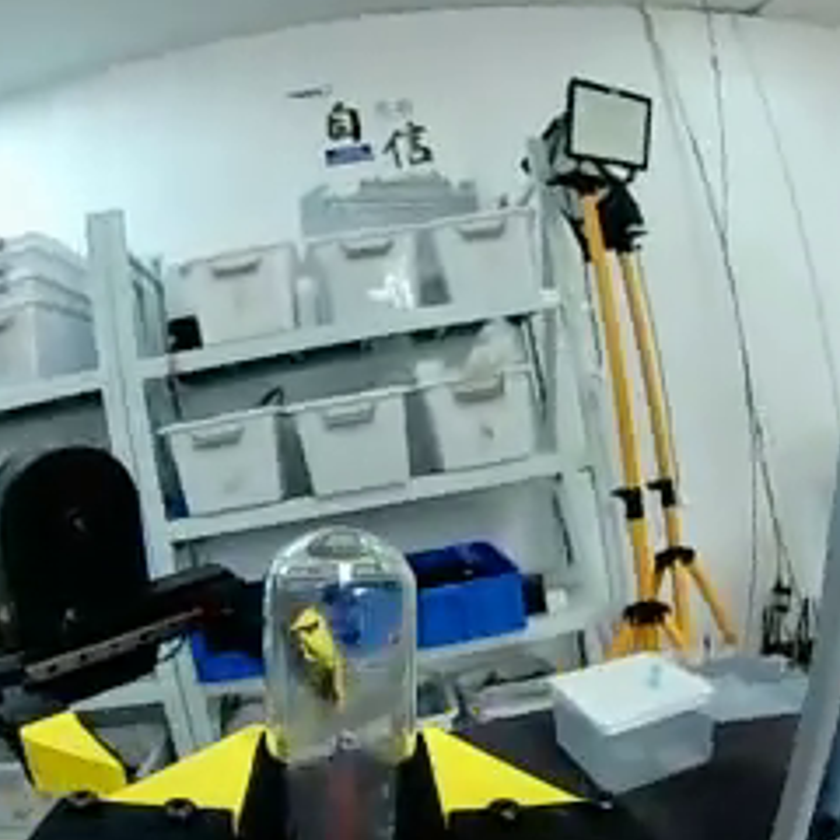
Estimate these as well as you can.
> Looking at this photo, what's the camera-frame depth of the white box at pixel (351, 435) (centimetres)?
176.2 centimetres
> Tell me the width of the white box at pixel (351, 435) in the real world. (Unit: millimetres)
260 millimetres
